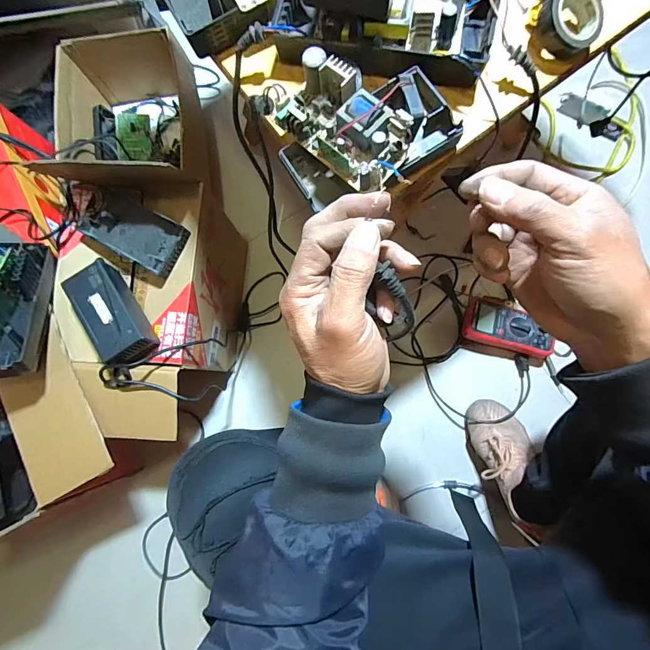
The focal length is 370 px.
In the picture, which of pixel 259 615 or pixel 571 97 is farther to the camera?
pixel 571 97

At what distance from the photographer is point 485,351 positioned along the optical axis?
0.81 m

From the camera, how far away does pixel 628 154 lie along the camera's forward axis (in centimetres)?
84.8

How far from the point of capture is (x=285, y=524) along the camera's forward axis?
0.794 ft

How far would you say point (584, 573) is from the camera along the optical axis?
1.057 feet

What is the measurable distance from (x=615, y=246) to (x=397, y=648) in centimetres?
34.6

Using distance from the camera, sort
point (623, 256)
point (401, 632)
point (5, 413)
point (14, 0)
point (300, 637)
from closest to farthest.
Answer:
point (623, 256) → point (300, 637) → point (401, 632) → point (5, 413) → point (14, 0)

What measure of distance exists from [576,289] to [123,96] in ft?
3.67

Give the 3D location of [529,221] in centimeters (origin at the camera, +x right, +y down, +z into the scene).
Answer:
(12.4, -6.3, 22.2)

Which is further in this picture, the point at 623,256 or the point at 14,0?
the point at 14,0

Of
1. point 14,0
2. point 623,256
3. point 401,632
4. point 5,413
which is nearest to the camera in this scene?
point 623,256

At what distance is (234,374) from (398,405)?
38.3 cm

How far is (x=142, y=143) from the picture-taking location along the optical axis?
2.878 feet

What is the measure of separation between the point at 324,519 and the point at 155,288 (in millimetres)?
512

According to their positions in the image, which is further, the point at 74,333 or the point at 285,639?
the point at 74,333

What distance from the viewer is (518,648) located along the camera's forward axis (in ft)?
0.98

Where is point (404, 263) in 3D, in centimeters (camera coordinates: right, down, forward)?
(5.3, -4.1, 24.3)

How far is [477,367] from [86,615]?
1.03 meters

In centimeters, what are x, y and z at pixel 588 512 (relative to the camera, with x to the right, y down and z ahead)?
(28.0, 20.0, 38.9)

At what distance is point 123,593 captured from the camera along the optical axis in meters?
0.81

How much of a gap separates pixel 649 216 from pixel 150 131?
118.5 cm

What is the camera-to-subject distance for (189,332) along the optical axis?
0.60m

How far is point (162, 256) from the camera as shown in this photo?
608mm
